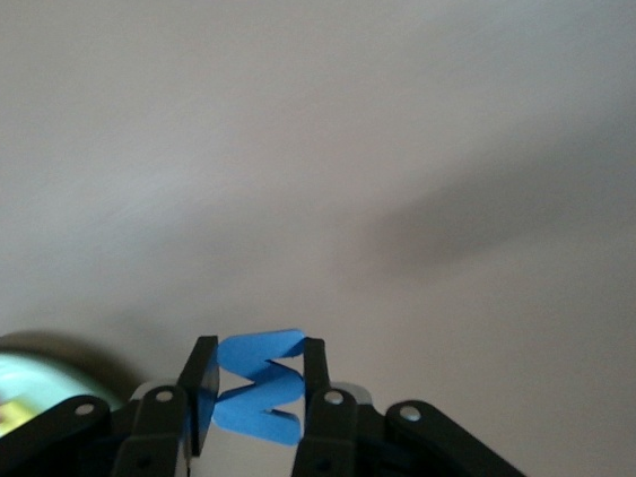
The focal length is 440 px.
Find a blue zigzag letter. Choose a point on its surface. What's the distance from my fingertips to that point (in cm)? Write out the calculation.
Where the fingertips would meet: pixel (259, 376), depth: about 16.4 cm
Blue zigzag letter: pixel (259, 386), depth: about 14.5 cm
Forward = object depth - fingertip depth = 14.5 - 16.4 = -1.9 cm
Right of the fingertips: about 0.1 cm
Down from the fingertips: about -0.4 cm
Straight-line distance = sqrt(forward^2 + right^2 + down^2) = sqrt((-1.9)^2 + 0.1^2 + (-0.4)^2) = 1.9 cm
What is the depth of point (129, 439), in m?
0.093
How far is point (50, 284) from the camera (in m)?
0.287
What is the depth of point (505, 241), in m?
0.234
